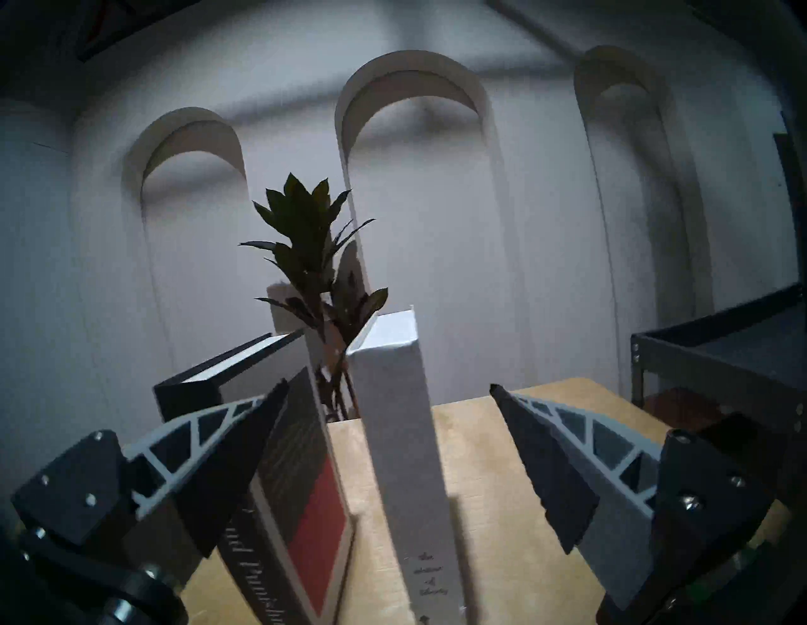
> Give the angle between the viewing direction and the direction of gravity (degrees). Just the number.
82
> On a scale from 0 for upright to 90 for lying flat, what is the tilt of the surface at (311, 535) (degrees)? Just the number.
0
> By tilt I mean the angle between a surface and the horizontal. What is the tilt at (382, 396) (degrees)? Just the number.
89
